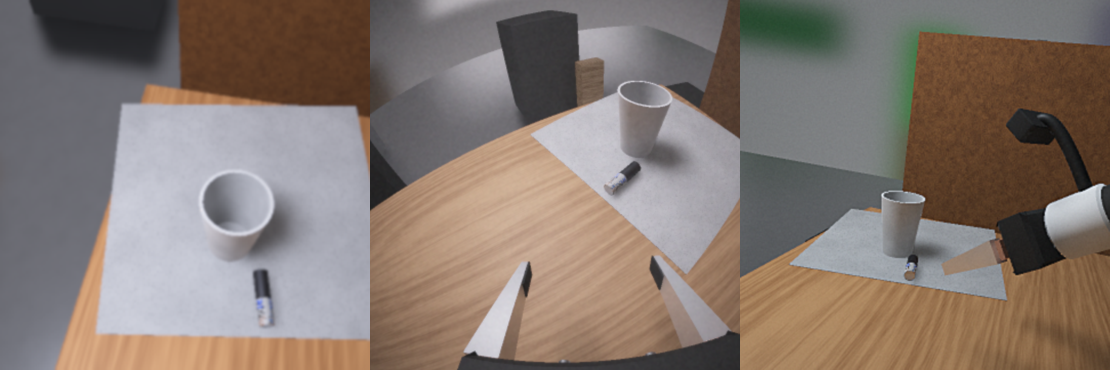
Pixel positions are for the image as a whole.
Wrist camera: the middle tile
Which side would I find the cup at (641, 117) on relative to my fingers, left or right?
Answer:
right
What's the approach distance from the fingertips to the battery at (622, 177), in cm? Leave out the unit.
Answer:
16.2
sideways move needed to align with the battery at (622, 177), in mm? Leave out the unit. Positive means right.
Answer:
56
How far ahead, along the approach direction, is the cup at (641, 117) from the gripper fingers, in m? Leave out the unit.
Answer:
0.160
